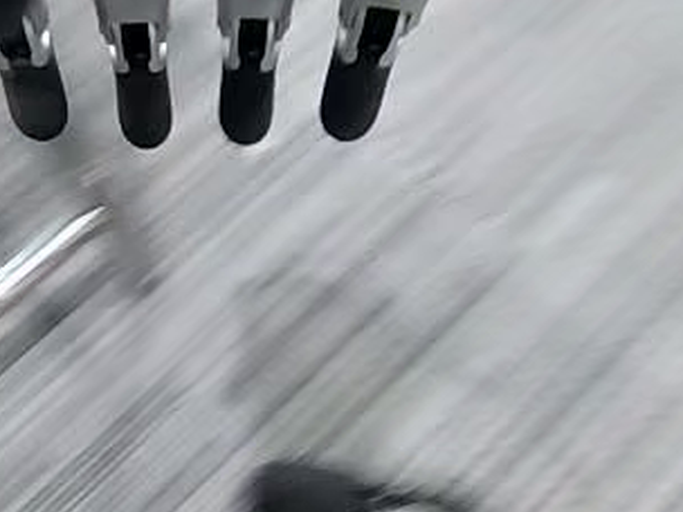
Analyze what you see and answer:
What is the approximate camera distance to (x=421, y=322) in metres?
0.674

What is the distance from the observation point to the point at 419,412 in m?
0.635

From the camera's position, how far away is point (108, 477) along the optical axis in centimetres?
57.6

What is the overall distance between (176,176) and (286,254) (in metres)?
0.139

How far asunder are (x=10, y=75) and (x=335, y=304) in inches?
19.50

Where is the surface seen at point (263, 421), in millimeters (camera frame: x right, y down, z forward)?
(-67, 144, 615)

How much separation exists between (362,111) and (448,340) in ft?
1.475

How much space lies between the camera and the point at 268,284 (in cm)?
67.1

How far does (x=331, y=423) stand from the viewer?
0.621 m

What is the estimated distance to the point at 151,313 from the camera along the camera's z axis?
25.19 inches

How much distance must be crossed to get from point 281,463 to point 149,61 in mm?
448

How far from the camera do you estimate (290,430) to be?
24.20 inches

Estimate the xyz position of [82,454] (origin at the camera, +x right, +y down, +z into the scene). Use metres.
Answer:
(-0.222, 0.173, 0.580)

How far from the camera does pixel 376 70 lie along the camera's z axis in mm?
217

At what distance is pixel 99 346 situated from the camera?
618 millimetres

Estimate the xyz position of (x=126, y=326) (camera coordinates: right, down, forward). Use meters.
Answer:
(-0.196, 0.066, 0.631)
